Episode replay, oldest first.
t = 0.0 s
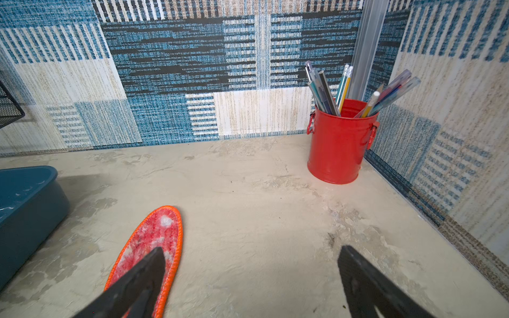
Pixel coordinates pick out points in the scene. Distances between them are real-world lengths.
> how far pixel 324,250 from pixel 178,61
45.5cm or so.
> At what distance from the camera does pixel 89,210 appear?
Estimated at 29.1cm.
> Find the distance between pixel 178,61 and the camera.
Somewhere near 41.4cm.
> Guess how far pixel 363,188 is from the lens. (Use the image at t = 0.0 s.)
Estimated at 31.9cm.
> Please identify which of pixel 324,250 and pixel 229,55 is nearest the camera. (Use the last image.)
Pixel 324,250, I think.
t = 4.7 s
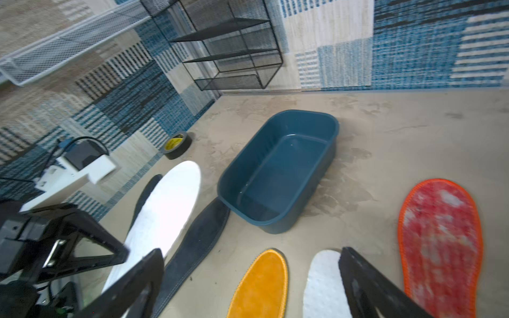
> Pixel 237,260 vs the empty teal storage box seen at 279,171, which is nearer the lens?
It looks like pixel 237,260 is nearer.
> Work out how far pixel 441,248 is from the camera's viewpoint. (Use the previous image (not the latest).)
Pixel 441,248 sits about 23.4cm away.
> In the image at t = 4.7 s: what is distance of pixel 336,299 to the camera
It's 23.2cm away.
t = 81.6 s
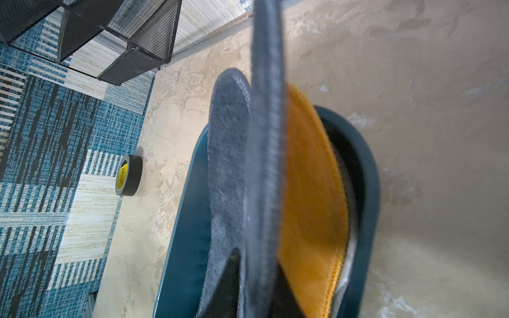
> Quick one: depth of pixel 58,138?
The camera is 48.1cm from pixel 58,138.
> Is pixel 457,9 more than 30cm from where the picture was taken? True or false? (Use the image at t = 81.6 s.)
false
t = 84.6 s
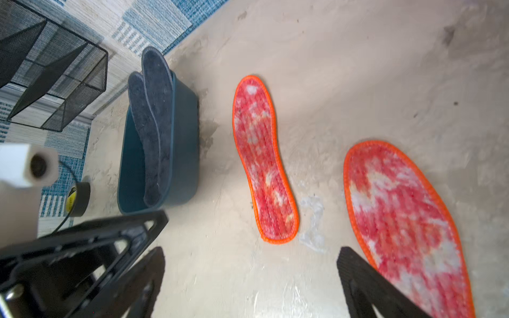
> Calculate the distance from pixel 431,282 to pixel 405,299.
Around 14.4cm.
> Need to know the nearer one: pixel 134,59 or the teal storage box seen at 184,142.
Pretty sure it's the teal storage box seen at 184,142.
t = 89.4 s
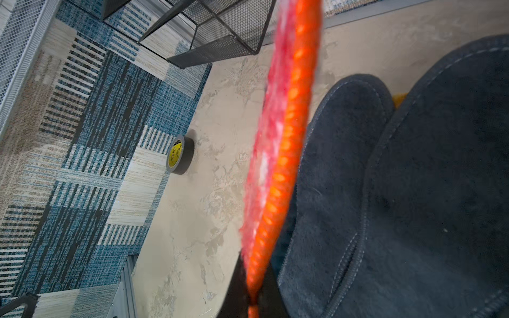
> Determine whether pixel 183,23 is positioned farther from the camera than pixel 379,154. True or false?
true
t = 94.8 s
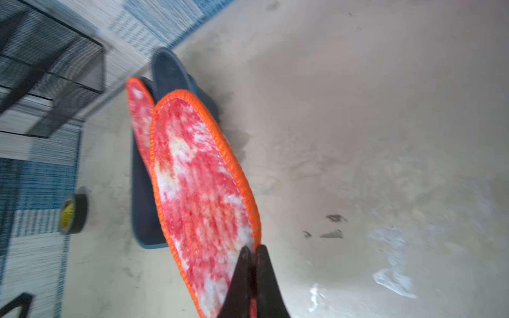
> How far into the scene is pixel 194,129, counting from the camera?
Maybe 12.7cm.
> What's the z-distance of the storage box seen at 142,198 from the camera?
The camera is 30.6cm from the storage box seen at 142,198.
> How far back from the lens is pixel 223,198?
Its depth is about 11.8cm.
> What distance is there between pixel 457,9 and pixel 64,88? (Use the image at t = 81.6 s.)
approx 74.5cm
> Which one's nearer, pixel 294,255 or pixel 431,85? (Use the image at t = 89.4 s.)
I'd say pixel 431,85.
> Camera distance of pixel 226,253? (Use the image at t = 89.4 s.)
The camera is 31.3cm from pixel 226,253.
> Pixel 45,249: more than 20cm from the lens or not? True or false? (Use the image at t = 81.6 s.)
true
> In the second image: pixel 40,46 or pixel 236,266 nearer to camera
That would be pixel 236,266.
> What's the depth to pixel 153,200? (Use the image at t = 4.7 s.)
26.4cm or so.
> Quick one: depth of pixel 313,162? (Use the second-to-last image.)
Roughly 18.4cm from the viewpoint.
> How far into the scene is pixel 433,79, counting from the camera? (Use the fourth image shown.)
I'd say 18.6cm.
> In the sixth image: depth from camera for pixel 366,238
Around 19.8cm.
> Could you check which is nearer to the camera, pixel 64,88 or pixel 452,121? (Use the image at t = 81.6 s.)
The closer one is pixel 452,121.
